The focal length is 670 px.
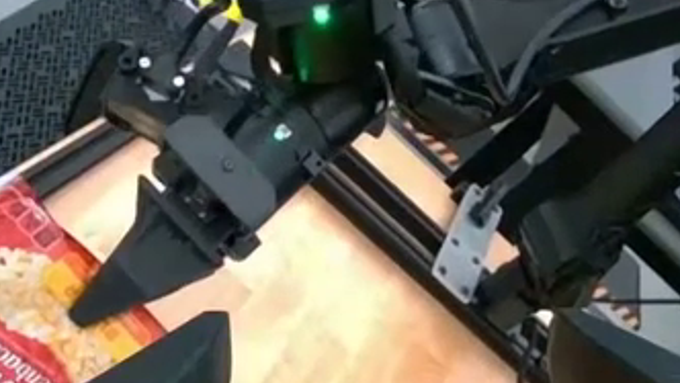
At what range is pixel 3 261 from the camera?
35.3 cm

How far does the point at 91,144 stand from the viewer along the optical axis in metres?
0.51

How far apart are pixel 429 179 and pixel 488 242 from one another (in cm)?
10.3

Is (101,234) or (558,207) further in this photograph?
(558,207)

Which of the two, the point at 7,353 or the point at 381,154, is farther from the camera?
the point at 381,154

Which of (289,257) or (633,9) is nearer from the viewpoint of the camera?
(633,9)

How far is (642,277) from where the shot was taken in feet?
3.33

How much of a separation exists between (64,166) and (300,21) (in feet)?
0.86

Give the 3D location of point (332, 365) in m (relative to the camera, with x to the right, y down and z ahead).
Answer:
(-0.006, 0.142, 0.533)

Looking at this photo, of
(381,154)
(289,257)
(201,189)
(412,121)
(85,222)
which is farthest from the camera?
(381,154)

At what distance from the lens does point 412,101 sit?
1.118 ft

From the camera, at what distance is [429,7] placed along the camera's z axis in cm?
37.4

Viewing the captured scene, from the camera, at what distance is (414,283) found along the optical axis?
0.66m

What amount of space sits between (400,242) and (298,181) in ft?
1.07

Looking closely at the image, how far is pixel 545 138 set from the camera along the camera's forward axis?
1.05m

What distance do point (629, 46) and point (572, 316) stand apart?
325 mm

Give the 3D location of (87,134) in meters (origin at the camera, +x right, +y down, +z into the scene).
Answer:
(-0.194, -0.043, 0.508)

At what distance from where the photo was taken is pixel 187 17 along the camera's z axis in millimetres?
1162

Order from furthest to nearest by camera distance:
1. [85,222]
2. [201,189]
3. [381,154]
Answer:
1. [381,154]
2. [85,222]
3. [201,189]

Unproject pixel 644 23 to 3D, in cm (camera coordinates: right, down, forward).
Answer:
(16.7, -9.2, 37.1)

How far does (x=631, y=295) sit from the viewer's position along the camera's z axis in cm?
98.8

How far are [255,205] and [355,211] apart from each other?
369mm

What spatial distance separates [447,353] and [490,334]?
62 mm
